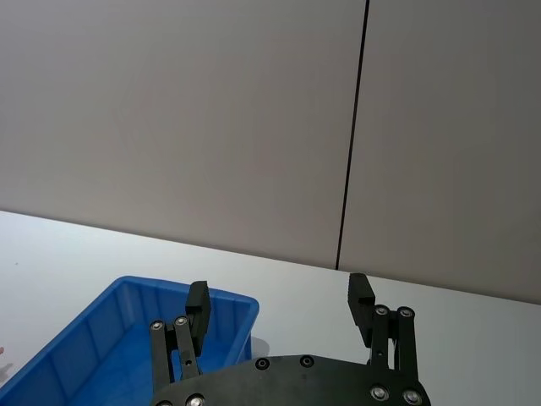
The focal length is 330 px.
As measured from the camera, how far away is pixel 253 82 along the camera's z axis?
18.30 inches

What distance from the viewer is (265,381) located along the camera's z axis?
0.108 m

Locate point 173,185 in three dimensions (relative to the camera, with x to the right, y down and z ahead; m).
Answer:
(-0.164, -0.031, 0.572)

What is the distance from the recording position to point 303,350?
398mm

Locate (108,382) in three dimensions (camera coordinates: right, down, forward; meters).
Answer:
(-0.170, 0.191, 0.350)

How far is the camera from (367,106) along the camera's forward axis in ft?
1.429

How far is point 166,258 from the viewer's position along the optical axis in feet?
1.841

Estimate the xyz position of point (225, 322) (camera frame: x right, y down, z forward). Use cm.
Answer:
(-5.1, 13.8, 38.4)

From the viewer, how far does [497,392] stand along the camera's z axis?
1.162 ft

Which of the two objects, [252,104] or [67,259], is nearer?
[252,104]

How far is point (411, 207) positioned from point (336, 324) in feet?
0.638

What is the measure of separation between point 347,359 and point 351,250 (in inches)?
7.15

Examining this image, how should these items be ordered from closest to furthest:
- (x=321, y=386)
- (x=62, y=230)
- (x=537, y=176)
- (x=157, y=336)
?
(x=321, y=386)
(x=157, y=336)
(x=537, y=176)
(x=62, y=230)

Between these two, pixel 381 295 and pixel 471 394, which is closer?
pixel 471 394

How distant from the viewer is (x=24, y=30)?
20.79 inches

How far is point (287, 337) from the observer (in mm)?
415

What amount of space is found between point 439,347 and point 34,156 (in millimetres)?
745

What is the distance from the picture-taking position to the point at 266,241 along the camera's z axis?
1.858 feet

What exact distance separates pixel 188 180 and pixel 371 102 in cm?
31.2

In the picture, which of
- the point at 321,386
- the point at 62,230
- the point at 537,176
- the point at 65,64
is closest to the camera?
the point at 321,386

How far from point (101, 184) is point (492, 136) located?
0.623 metres

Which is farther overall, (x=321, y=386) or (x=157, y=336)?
(x=157, y=336)

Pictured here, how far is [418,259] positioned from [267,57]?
0.366 metres
